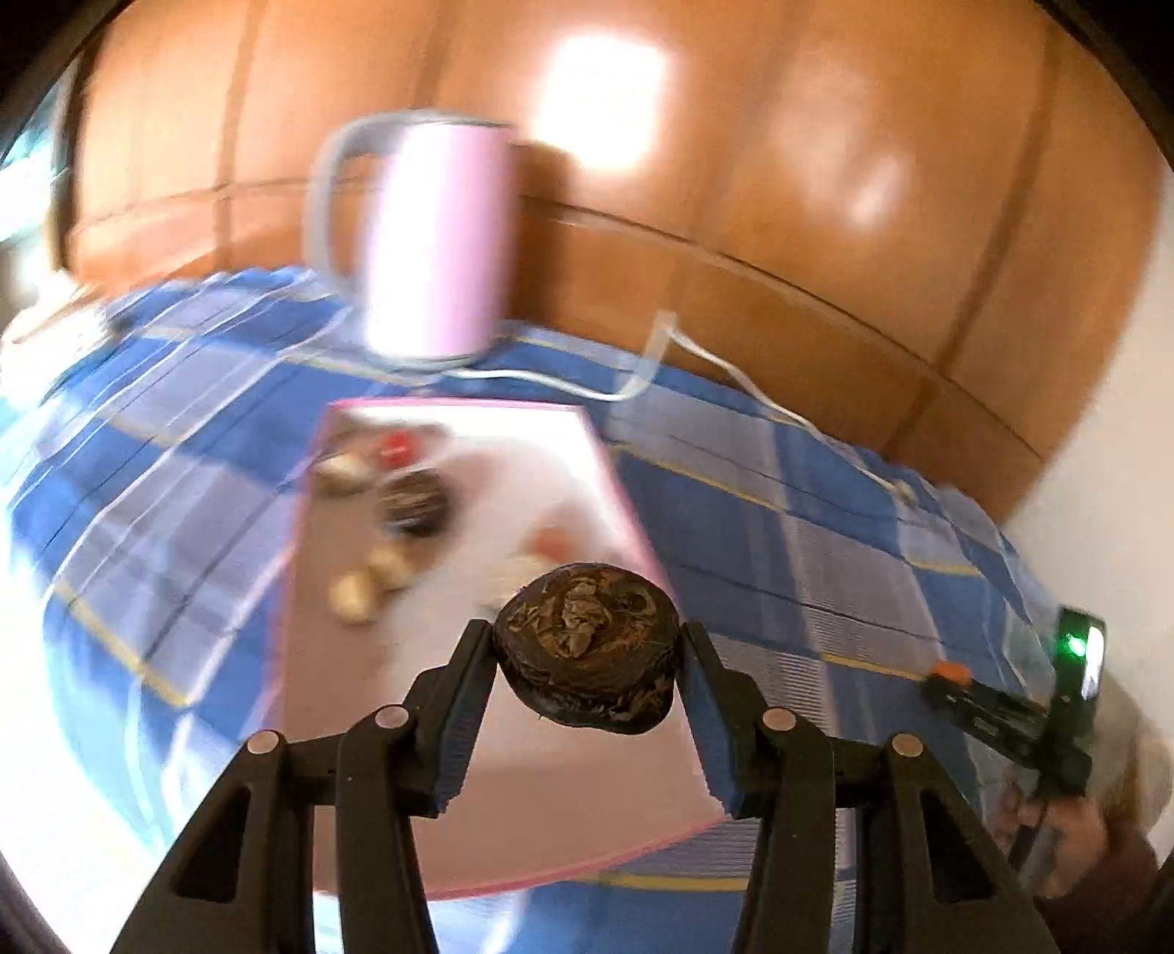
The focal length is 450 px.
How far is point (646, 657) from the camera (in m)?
0.095
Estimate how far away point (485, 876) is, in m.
0.131
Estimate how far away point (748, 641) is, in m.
0.262
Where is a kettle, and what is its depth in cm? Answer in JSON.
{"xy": [430, 286], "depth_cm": 33.3}
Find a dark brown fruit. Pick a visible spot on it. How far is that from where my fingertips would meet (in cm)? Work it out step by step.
Where the fingertips would meet: at (582, 628), depth ≈ 13.1 cm
Dark brown fruit: at (585, 643), depth ≈ 9.5 cm
Forward = object depth − fingertip depth = 9.5 − 13.1 = -3.6 cm
Right of the fingertips ≈ 0.1 cm
Down from the fingertips ≈ -0.6 cm
Total distance = √(forward² + right² + down²) = √((-3.6)² + 0.1² + (-0.6)²) = 3.7 cm
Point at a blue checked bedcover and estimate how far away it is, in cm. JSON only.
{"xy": [866, 574], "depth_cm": 35.4}
